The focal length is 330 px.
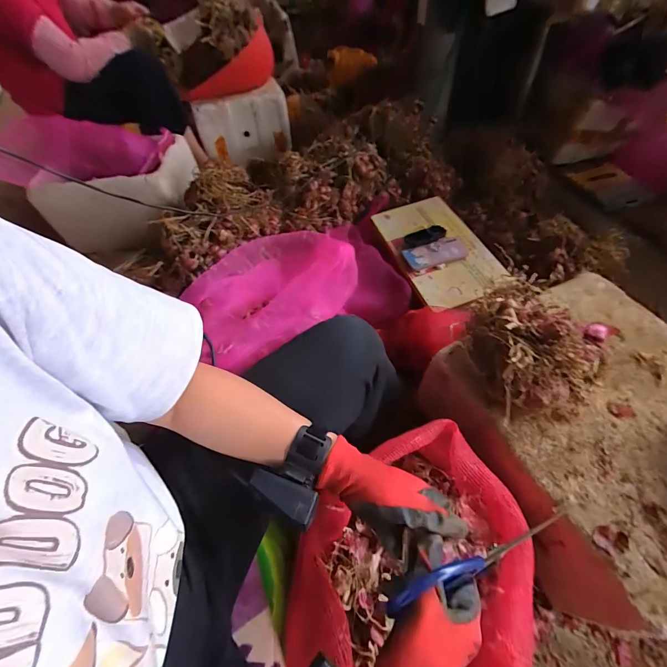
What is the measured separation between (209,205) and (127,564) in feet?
3.218

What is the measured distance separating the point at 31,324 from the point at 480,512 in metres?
0.535

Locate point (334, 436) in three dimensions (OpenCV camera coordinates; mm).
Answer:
(1, 111, 354)

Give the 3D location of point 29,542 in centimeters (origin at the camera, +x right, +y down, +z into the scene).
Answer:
(-16.1, 11.0, 17.5)

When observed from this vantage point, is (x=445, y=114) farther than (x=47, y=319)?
Yes

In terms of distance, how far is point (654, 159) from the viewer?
1.309m

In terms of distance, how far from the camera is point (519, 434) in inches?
20.45

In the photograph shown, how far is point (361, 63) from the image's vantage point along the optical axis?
171.2 cm

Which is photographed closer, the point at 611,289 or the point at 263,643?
the point at 263,643

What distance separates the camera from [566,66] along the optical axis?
120.5 centimetres

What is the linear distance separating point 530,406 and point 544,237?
755 millimetres

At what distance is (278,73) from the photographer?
1668 millimetres

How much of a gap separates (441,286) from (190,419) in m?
0.698

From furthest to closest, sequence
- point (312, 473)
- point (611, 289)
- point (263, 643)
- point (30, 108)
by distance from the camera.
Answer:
point (30, 108) → point (611, 289) → point (263, 643) → point (312, 473)

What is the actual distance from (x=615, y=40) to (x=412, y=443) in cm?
159.2

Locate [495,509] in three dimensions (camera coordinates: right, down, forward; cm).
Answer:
(22.5, 24.4, 45.8)

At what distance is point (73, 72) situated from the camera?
1.100 m

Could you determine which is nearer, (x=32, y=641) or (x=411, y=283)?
(x=32, y=641)

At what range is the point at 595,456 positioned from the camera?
0.495 m

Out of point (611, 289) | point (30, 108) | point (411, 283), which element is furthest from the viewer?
point (30, 108)

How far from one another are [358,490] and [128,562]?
0.635 feet

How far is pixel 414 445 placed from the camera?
460mm

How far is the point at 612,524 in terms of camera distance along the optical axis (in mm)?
446
